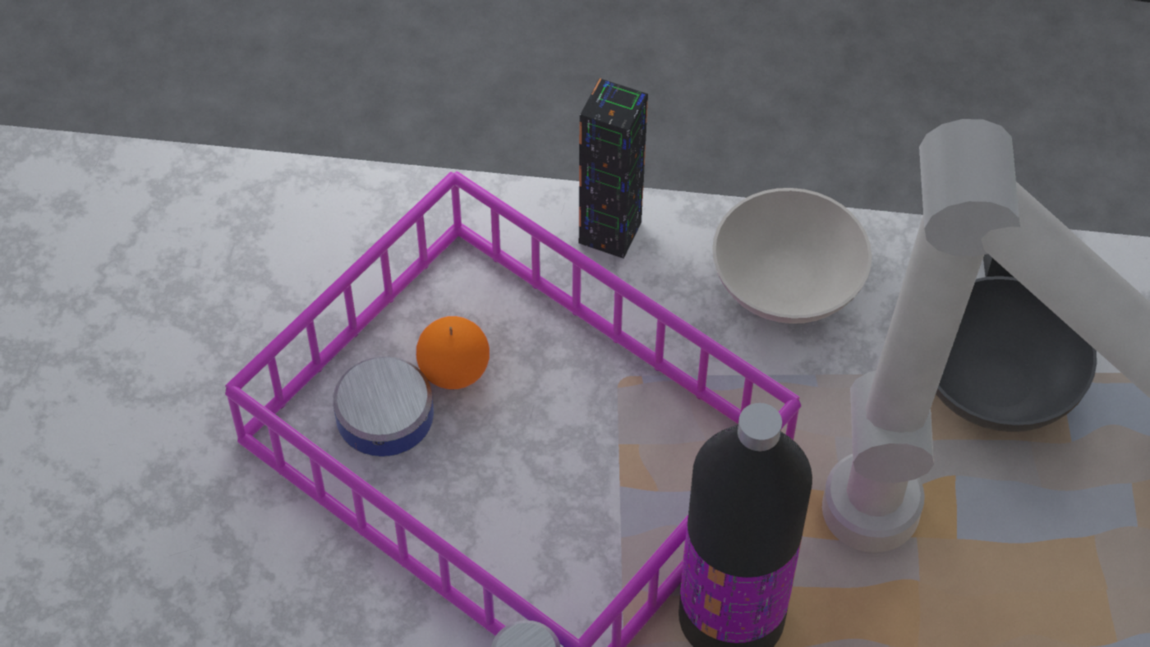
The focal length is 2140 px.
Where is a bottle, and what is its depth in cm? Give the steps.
Location: (743, 533)
Edge pixels: (688, 520), (802, 532)
Apparent size = √((802 - 688)² + (532 - 520)²) = 115 px
Physical size ≈ 8.5 cm
Depth = focal length × physical size / apparent size = 2140 × 8.5 / 115 = 158.2 cm
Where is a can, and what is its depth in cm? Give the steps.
Location: (383, 406)
Edge pixels: (375, 357), (391, 455)
Apparent size = √((391 - 375)² + (455 - 357)²) = 99 px
Physical size ≈ 8.8 cm
Depth = focal length × physical size / apparent size = 2140 × 8.8 / 99 = 190.2 cm
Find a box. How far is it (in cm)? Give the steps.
Location: (611, 167)
Edge pixels: (579, 166), (643, 169)
Apparent size = √((643 - 579)² + (169 - 166)²) = 64 px
Physical size ≈ 5.8 cm
Depth = focal length × physical size / apparent size = 2140 × 5.8 / 64 = 193.9 cm
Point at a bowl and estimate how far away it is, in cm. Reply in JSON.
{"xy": [1014, 360], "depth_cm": 189.3}
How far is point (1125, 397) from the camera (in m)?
1.877
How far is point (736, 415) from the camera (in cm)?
185.1
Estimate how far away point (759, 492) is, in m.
1.527
